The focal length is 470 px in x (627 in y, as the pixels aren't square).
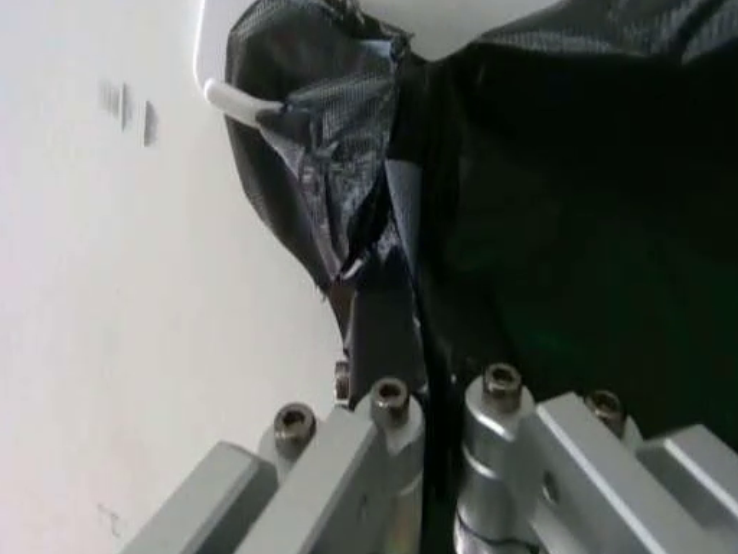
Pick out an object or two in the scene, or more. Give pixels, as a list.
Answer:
- white wall hook (232, 19)

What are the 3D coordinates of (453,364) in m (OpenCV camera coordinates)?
(0.018, 0.014, 0.099)

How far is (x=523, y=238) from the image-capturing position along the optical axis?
142 mm

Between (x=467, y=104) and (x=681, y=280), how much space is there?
0.08 m

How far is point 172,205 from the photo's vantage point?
22.5 centimetres

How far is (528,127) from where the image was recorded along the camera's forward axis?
5.18 inches

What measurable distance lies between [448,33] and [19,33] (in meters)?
0.20

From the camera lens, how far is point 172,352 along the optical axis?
0.888ft

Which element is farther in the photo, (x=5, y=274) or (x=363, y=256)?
(x=5, y=274)

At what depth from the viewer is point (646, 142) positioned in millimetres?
125

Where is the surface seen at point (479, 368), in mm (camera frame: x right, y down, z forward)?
(23, 14, 99)

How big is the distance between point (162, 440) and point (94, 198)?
0.14 meters

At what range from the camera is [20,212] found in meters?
0.26

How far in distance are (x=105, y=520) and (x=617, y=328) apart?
408mm

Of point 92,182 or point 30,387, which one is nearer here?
point 92,182

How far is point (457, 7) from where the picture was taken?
150mm

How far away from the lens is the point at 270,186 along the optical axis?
140 mm

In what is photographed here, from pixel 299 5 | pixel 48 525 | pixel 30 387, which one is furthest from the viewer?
pixel 48 525
